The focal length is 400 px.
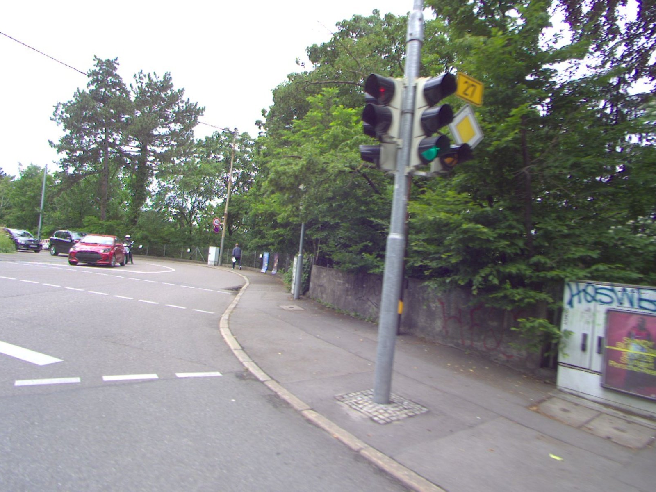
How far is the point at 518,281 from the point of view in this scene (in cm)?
609

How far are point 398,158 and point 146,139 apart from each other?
113ft

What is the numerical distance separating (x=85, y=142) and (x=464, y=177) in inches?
1487

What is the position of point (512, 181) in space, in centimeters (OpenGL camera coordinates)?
(281, 95, -623)

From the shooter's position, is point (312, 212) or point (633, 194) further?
point (312, 212)

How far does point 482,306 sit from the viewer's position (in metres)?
6.56

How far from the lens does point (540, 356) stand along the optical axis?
18.5ft

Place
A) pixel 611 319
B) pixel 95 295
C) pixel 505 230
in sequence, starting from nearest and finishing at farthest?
pixel 611 319
pixel 505 230
pixel 95 295

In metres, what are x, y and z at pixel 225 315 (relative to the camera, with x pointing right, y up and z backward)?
(-2.17, -1.40, -8.48)

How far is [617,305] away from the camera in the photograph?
4.77m

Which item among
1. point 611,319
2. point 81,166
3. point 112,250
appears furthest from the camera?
point 81,166

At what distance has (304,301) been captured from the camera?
11.6 m

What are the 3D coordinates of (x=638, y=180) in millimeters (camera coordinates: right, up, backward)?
(4451, 903, -5887)

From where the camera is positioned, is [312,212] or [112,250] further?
[112,250]

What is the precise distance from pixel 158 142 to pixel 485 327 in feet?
133

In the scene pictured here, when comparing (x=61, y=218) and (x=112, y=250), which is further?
(x=61, y=218)

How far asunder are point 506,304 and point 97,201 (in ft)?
131

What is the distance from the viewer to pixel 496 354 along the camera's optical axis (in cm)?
623

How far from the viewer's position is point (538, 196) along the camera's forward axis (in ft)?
20.7

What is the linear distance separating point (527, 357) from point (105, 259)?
683 inches

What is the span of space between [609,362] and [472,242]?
2102 mm

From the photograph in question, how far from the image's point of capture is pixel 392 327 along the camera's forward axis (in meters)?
4.06

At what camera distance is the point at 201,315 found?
26.9 ft
